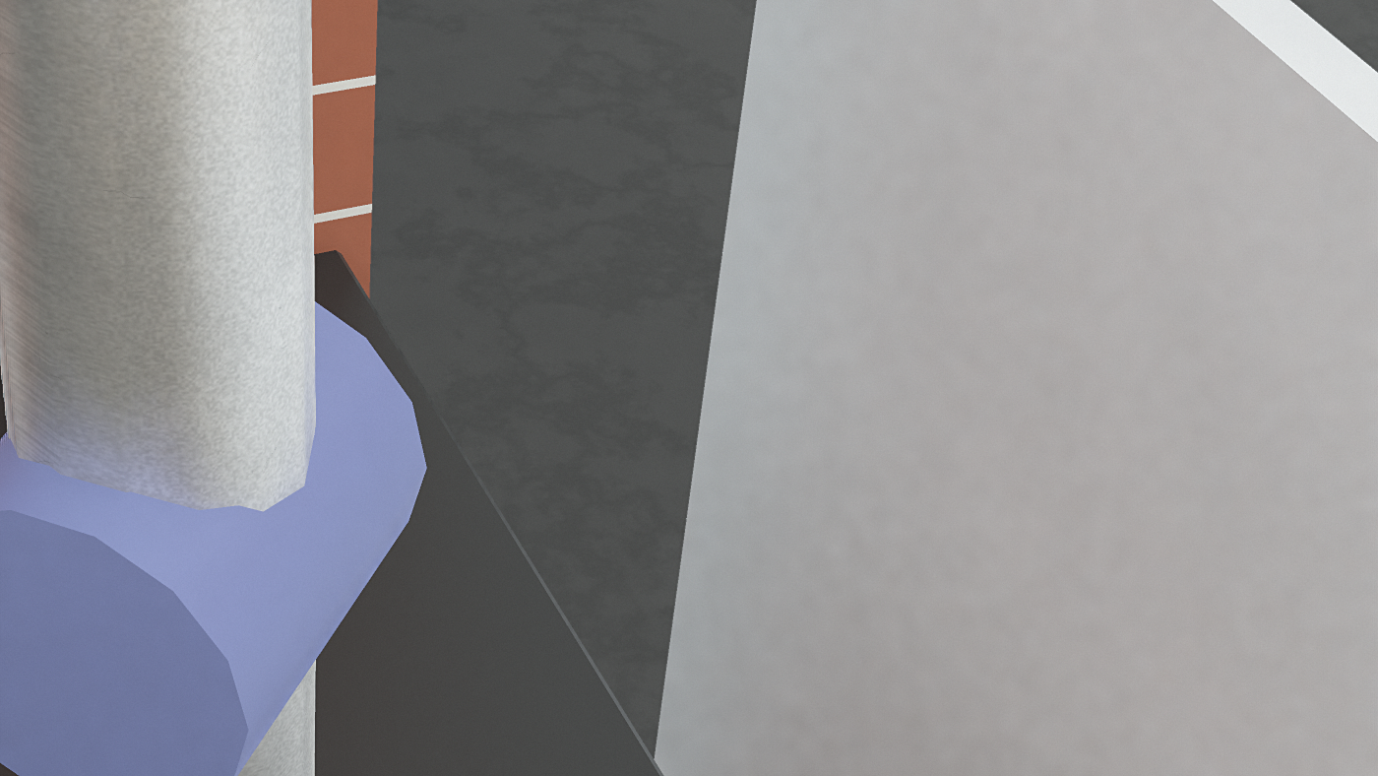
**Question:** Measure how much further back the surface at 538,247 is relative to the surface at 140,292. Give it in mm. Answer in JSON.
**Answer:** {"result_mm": 2012}

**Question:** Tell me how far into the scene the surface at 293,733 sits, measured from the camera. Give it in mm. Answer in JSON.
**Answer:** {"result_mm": 468}

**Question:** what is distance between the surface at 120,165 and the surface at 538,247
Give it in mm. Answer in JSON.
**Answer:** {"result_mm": 2030}

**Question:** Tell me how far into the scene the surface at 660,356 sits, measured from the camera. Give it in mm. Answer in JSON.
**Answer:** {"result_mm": 2287}

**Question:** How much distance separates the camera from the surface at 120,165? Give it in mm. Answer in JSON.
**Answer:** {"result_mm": 371}

